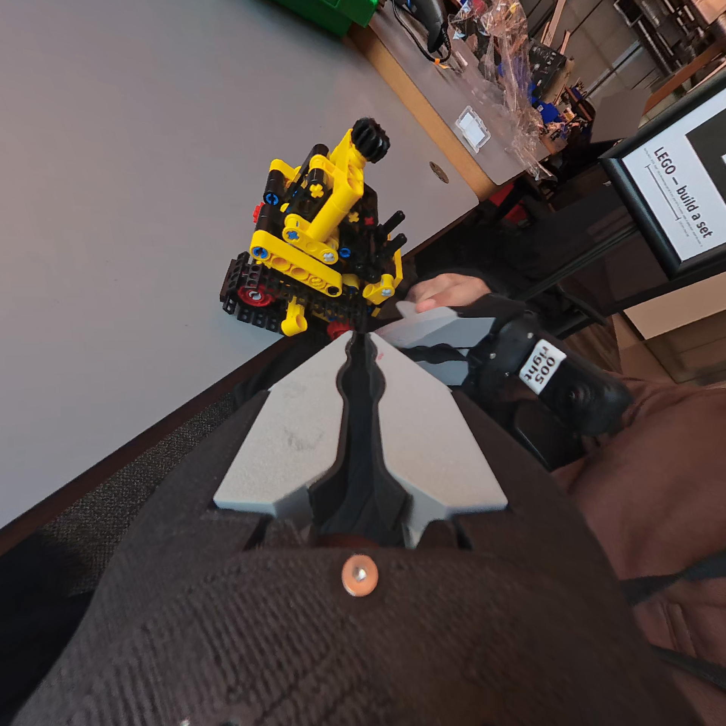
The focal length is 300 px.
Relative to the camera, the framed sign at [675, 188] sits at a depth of 482 millimeters.
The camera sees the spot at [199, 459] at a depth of 73 millimeters.
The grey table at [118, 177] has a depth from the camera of 132 millimeters.
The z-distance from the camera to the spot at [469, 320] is 213 millimeters.
